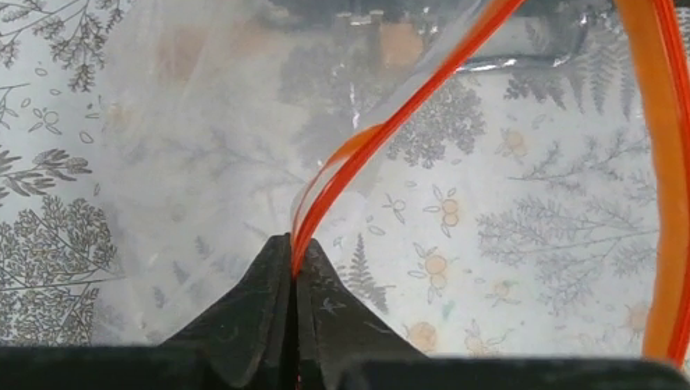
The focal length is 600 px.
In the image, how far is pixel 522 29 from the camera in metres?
0.39

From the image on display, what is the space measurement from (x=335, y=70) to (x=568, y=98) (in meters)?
0.15

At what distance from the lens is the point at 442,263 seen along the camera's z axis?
368mm

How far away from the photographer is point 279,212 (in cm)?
35.6

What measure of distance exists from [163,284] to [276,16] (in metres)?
0.17

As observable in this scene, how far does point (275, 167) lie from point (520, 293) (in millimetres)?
167

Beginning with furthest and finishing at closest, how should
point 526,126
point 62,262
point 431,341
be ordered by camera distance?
point 526,126 > point 431,341 > point 62,262

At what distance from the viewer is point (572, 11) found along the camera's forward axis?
367 mm

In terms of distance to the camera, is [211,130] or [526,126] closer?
[211,130]

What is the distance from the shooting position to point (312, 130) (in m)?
0.36

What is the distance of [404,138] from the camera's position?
1.224 feet

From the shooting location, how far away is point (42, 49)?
346 millimetres

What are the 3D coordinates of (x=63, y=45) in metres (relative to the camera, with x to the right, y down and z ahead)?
(-0.171, -0.091, 0.348)

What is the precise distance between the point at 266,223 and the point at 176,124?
0.08 meters

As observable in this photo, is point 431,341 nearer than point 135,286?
No

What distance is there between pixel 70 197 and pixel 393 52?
0.21 meters

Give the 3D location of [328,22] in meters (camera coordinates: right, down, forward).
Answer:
(-0.010, -0.102, 0.353)

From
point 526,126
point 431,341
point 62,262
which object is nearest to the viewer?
point 62,262

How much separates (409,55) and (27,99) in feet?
0.76

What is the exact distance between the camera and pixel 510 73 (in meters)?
0.39

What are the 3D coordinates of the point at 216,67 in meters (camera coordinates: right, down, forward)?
(-0.077, -0.076, 0.351)

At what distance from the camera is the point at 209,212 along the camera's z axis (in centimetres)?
35.0
